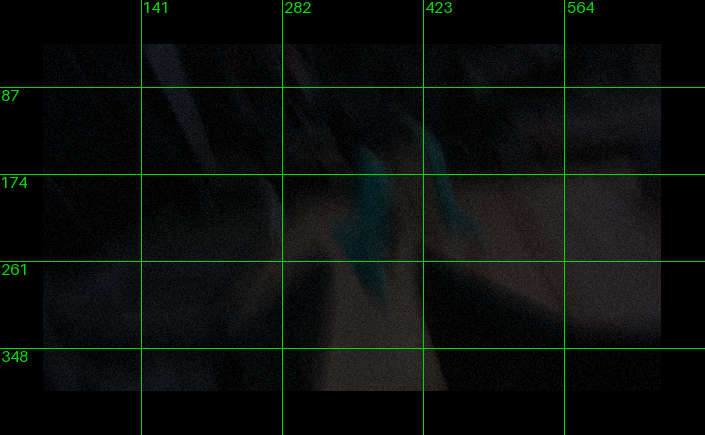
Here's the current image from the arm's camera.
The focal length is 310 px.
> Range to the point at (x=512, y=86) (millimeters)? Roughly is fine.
about 181mm
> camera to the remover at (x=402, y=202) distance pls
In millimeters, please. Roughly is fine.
about 91mm
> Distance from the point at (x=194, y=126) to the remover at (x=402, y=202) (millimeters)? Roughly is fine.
about 4077mm
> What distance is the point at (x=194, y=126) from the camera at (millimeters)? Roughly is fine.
about 3593mm
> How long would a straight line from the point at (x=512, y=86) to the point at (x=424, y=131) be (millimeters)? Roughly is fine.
about 89mm
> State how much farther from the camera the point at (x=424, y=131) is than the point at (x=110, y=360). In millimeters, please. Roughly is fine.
about 97mm
